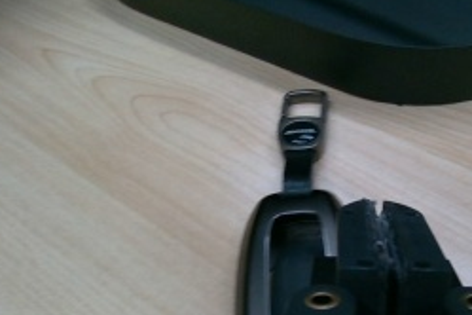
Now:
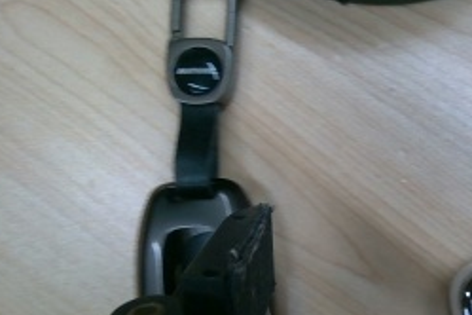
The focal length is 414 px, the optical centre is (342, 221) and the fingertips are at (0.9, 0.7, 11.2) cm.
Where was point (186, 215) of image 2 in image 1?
[290, 207]
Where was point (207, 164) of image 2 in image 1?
[307, 184]
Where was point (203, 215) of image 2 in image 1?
[304, 207]
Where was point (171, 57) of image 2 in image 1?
[282, 125]
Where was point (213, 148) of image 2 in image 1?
[310, 178]
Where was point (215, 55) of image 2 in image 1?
[313, 125]
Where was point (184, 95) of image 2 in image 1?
[290, 145]
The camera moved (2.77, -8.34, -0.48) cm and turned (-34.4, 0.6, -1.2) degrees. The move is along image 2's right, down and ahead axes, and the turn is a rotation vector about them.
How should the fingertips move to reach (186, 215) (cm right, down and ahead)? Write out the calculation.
Match in image 1: (290, 207)
Lens distortion: small
Without the rotation = (290, 207) rotated by (34.4, -0.6, 1.2) degrees = (276, -85)
Shift in y = -85 - 215 = -300 px
Pixels from centre = -85 - 221 = -306 px
Depth = (focal length * move down - pixels from centre * move ahead) / shift = (414 * (-8.34) - (-306) * (-0.48)) / (-300) = (-3452.76 - 146.88) / (-300) = -3599.64 / (-300) = 12.0 cm
Right of the camera = (x - centre x) * depth / focal length = (186 - 342) * 12.0 / 414 = -4.5 cm
Down from the camera = (y - centre y) * depth / focal length = (215 - 221) * 12.0 / 414 = -0.2 cm
Offset = (right, down, depth) - fingertips = (-4.5, -0.2, 12.0) - (0.9, 0.7, 11.2) = (-5.4, -0.9, 0.8) cm
Would closing now pinch that exact spot? no
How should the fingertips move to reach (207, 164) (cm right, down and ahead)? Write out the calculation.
Match in image 1: (307, 184)
Lens distortion: small
Without the rotation = (307, 184) rotated by (34.4, -0.6, 1.2) degrees = (296, -122)
Shift in y = -122 - 164 = -286 px
Pixels from centre = -122 - 221 = -343 px
Depth = (focal length * move down - pixels from centre * move ahead) / shift = (414 * (-8.34) - (-343) * (-0.48)) / (-286) = (-3452.76 - 164.64) / (-286) = -3617.4 / (-286) = 12.6 cm
Right of the camera = (x - centre x) * depth / focal length = (207 - 342) * 12.6 / 414 = -4.1 cm
Down from the camera = (y - centre y) * depth / focal length = (164 - 221) * 12.6 / 414 = -1.7 cm
Offset = (right, down, depth) - fingertips = (-4.1, -1.7, 12.6) - (0.9, 0.7, 11.2) = (-5.0, -2.4, 1.4) cm
Would closing now pinch that exact spot? no
